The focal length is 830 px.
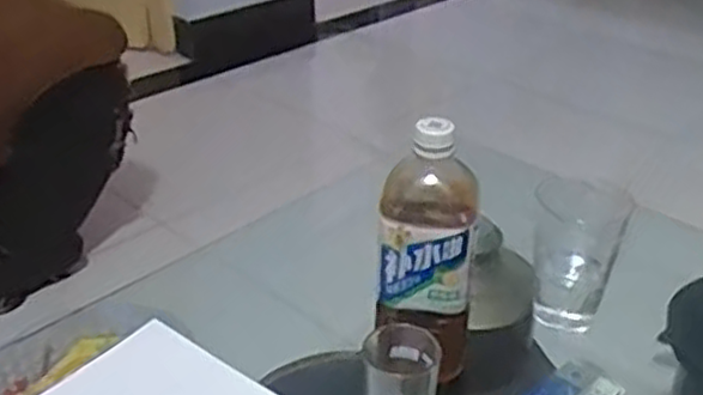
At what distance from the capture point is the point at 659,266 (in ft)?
4.50

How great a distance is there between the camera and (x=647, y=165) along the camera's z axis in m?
2.26

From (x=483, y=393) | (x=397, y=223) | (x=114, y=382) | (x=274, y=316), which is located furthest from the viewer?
(x=274, y=316)

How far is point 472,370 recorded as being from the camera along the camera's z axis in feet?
3.05

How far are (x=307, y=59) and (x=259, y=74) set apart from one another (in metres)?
0.20

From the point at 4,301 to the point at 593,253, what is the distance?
44.76 inches

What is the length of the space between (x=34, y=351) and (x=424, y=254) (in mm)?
648

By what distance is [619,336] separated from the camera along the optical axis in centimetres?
141.0

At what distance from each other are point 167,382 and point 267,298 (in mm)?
560

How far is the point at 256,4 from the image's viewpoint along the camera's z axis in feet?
8.60

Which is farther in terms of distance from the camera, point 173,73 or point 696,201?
point 173,73

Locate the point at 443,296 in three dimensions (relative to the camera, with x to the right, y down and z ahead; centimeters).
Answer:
(7.3, 7.8, 65.8)

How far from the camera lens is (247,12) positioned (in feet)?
8.54

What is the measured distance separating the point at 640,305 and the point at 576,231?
2.372 feet

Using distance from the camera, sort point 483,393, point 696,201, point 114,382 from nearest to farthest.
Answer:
point 114,382, point 483,393, point 696,201

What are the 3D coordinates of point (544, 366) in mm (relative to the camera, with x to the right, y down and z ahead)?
(225, 198, 969)

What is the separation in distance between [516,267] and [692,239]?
0.54 metres

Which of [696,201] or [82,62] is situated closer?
[82,62]

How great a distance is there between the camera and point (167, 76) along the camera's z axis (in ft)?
7.71

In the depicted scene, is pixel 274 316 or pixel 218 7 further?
pixel 218 7

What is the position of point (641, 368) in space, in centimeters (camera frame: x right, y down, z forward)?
(49.3, 29.0, 141.1)

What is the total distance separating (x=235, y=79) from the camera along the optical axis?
99.33 inches

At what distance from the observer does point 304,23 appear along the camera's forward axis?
9.006 ft
